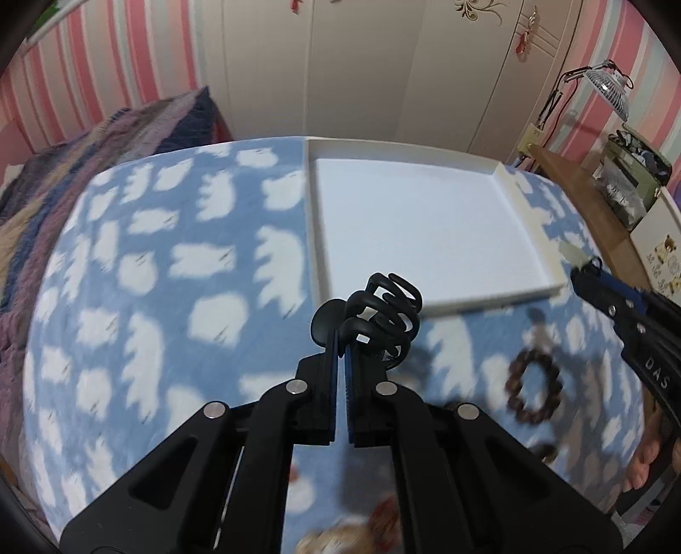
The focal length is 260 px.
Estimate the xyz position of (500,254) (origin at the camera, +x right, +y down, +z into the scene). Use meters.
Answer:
(0.222, -0.025, 0.317)

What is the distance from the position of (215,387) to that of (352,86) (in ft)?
3.555

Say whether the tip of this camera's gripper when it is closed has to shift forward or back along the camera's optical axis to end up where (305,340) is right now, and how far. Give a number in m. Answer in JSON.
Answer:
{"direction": "forward", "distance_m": 0.103}

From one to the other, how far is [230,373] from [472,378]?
0.768ft

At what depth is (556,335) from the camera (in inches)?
10.37

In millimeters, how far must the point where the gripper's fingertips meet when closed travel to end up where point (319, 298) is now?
119

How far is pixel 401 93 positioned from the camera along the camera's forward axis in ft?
2.944

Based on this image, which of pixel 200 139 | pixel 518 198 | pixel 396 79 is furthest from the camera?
pixel 396 79

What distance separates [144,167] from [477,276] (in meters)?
0.524

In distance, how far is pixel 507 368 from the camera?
236 mm

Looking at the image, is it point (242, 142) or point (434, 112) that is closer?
point (242, 142)

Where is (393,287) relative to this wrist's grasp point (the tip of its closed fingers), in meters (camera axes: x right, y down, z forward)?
(0.025, -0.027, -0.008)

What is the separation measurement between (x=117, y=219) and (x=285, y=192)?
25.4 cm

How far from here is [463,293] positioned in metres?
0.278

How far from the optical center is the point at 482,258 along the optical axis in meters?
0.308

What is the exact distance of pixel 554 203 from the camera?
1.354 ft

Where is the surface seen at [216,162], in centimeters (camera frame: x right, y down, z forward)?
(-18.5, -16.4, 33.7)

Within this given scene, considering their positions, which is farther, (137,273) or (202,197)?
(202,197)

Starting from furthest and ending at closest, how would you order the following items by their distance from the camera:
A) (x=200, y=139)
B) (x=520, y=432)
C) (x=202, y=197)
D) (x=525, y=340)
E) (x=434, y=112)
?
(x=434, y=112), (x=200, y=139), (x=202, y=197), (x=525, y=340), (x=520, y=432)

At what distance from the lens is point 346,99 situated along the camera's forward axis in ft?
2.990

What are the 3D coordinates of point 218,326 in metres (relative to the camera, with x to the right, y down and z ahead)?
(-0.116, 0.051, 0.227)

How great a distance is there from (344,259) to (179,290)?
0.180m

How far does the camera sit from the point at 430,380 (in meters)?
0.225

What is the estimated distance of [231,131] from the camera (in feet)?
3.142

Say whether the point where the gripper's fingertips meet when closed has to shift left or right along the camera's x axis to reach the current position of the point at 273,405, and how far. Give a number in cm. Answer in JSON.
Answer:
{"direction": "left", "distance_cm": 1.9}

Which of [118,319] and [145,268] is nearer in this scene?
[118,319]

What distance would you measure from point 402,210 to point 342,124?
0.892 metres
